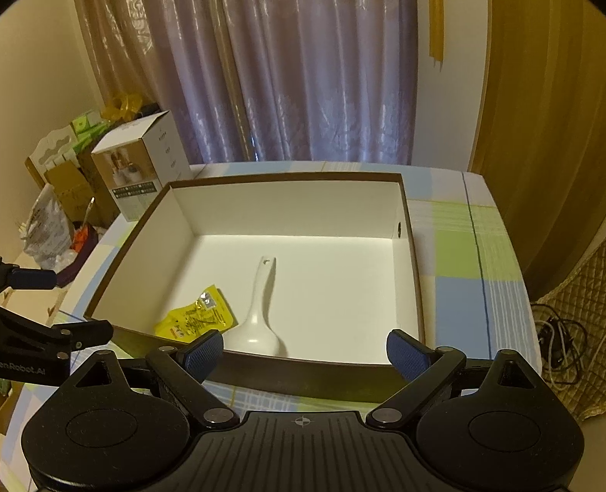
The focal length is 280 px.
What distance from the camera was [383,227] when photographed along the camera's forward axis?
407mm

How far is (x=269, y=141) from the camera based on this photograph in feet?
4.972

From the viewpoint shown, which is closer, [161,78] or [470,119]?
[470,119]

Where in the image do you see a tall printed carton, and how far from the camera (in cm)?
(143, 167), 44.9 cm

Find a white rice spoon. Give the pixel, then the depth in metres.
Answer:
[259,317], 0.350 metres

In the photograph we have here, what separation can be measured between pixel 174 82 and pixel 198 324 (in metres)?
1.494

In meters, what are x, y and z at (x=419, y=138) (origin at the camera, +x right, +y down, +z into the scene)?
(0.506, -0.474, 1.120)

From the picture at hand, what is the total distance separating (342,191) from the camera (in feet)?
1.229

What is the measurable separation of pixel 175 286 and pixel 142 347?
16.5 centimetres

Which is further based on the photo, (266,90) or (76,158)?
(266,90)

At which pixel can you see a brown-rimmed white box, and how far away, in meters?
(413, 266), 0.253 meters

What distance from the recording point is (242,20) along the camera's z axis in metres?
1.014

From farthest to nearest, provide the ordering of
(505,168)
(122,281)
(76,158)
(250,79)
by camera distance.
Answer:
(250,79), (76,158), (505,168), (122,281)

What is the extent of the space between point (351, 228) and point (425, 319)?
0.170 meters

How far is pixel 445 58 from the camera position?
0.613 m

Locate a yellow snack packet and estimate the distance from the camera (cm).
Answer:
(197,319), 34.7 cm

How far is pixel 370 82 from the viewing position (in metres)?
1.171

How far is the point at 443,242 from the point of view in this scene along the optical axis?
0.410 m

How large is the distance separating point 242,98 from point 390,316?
4.441 ft

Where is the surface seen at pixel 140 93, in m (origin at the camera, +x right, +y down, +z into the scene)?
(-0.974, -0.940, 1.359)

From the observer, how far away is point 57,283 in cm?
81.2
